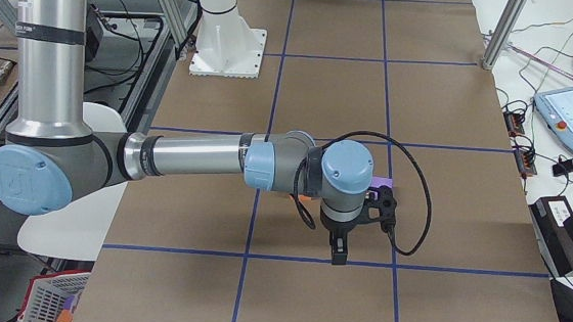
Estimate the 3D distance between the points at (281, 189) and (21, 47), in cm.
43.2
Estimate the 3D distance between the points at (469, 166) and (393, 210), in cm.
62.0
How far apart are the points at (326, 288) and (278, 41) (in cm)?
98.8
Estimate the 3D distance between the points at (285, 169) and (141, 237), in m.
0.69
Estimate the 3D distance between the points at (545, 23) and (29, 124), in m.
2.00
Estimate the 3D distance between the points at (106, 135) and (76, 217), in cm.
101.6
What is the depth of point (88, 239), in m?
1.45
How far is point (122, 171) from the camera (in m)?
0.71
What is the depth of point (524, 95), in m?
1.50
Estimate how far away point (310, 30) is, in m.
1.57
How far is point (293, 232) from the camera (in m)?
1.06
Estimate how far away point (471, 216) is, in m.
1.09
